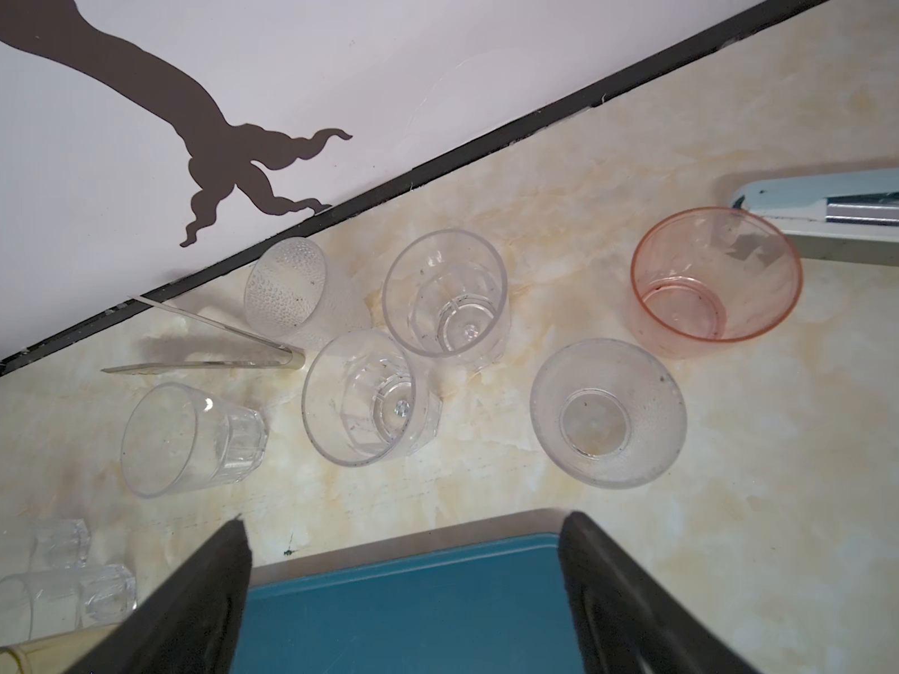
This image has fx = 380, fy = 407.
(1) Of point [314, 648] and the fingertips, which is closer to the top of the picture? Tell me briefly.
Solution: The fingertips are nearer the top of the picture than point [314, 648].
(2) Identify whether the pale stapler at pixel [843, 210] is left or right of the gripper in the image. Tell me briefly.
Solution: Right, I think.
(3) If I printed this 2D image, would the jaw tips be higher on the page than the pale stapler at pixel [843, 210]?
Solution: No.
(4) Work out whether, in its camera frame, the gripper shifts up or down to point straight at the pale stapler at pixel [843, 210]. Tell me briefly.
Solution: Up, in its own frame.
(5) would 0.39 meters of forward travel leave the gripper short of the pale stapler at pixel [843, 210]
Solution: no
